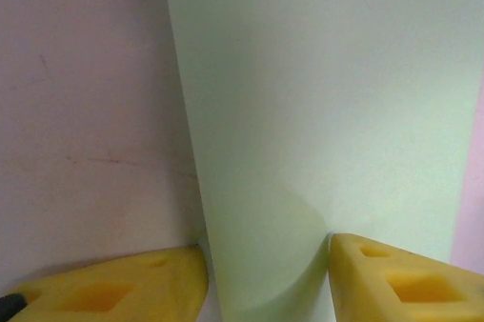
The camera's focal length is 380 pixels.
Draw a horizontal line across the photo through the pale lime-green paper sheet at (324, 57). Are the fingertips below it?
Yes
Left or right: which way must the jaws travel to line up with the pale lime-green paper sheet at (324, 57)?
Right
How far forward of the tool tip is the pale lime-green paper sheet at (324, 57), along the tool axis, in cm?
About 1.1 cm
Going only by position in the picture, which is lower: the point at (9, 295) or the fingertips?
The point at (9, 295)
